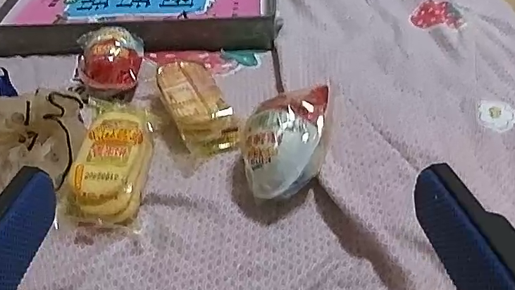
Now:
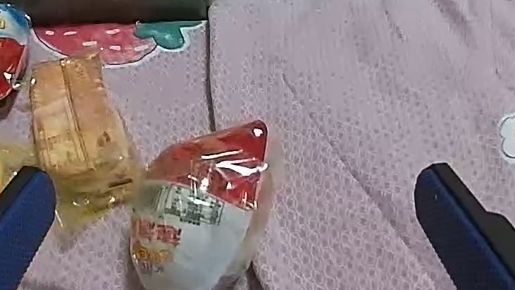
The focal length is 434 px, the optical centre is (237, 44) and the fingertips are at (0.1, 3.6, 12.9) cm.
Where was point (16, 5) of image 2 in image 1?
[130, 30]
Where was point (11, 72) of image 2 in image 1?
[134, 72]
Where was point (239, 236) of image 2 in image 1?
[314, 144]
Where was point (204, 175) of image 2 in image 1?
[294, 106]
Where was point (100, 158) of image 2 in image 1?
[218, 113]
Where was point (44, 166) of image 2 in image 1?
[176, 120]
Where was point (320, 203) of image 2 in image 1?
[359, 148]
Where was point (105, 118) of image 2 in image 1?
[217, 92]
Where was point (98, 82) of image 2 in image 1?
[208, 74]
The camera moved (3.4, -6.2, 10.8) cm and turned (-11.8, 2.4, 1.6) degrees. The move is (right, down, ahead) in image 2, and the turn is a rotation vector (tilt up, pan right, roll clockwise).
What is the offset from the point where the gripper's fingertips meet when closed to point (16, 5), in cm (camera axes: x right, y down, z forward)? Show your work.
Match in image 1: (130, 30)
Lens distortion: too large to triangulate
Estimated depth ~ 27.4 cm
Right of the camera ~ -15.4 cm
Down from the camera ~ -2.7 cm
Offset = (right, down, depth) - fingertips = (-15.4, -2.7, 27.4) - (0.1, 3.6, 12.9) = (-15.5, -6.3, 14.5) cm
Between the fingers? no
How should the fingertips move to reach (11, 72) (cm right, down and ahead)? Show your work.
Match in image 1: (134, 72)
Lens distortion: too large to triangulate
Estimated depth ~ 22.9 cm
Right of the camera ~ -13.2 cm
Down from the camera ~ 1.6 cm
Offset = (right, down, depth) - fingertips = (-13.2, 1.6, 22.9) - (0.1, 3.6, 12.9) = (-13.3, -2.0, 10.0) cm
Between the fingers? no
